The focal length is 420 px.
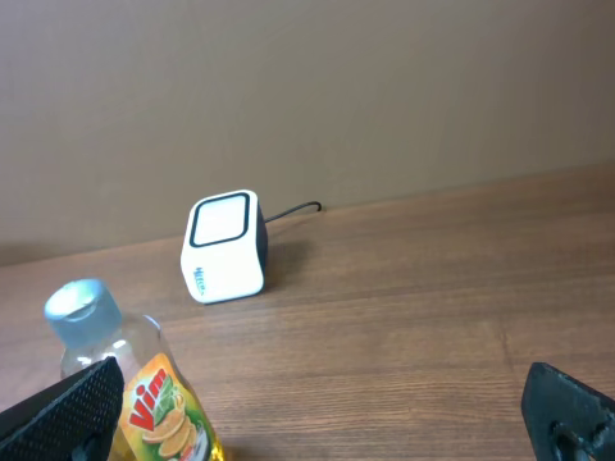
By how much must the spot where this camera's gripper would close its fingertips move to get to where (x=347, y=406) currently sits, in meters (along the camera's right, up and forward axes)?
(0.027, -0.098, 0.215)

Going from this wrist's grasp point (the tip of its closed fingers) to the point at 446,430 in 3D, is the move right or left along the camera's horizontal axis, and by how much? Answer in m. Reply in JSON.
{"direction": "right", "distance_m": 0.089}

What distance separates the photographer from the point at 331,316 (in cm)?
41.1

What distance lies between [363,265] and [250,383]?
18.8 cm

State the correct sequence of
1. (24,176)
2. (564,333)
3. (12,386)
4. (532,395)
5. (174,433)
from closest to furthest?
(532,395) < (174,433) < (564,333) < (12,386) < (24,176)

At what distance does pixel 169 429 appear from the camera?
24.5 centimetres

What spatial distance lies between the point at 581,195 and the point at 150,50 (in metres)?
0.584

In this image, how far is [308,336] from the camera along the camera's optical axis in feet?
1.292

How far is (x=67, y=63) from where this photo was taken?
0.586 m

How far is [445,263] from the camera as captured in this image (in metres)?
0.441

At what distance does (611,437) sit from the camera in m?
0.065

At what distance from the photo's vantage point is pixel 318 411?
312 millimetres

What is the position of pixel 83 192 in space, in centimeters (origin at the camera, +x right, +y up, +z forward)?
(-36.5, 6.2, 68.9)

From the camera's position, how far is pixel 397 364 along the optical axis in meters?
0.334

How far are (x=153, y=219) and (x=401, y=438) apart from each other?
0.550m

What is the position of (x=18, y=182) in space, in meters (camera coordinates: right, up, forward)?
(-0.475, 0.079, 0.696)

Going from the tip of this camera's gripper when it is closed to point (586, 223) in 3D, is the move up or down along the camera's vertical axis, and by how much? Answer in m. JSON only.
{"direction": "up", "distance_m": 0.042}

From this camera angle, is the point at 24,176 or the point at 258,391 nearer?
the point at 258,391

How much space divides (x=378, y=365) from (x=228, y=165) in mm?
399

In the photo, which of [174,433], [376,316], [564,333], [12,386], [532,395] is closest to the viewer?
[532,395]

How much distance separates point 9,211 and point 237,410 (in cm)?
62.9

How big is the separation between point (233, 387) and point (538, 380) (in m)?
0.312

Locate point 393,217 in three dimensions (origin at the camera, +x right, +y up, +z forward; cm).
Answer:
(11.9, 1.8, 56.7)

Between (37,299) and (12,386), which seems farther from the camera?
(37,299)

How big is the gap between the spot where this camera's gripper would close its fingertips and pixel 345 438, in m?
0.222

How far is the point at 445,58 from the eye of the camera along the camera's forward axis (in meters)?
0.515

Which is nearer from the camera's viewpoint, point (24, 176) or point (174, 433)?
point (174, 433)
